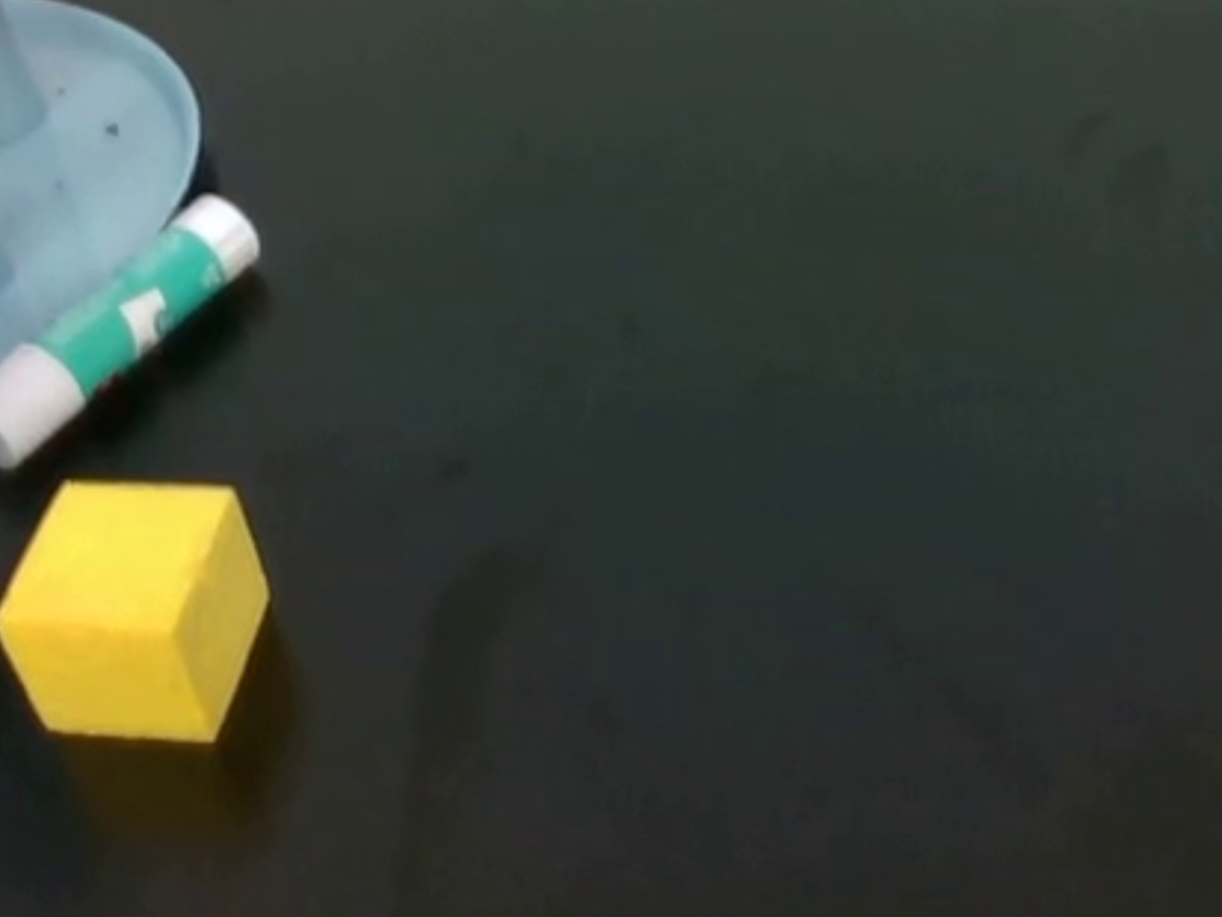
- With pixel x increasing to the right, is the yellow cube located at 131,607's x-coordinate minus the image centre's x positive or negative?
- negative
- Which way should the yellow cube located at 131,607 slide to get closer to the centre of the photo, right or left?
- right
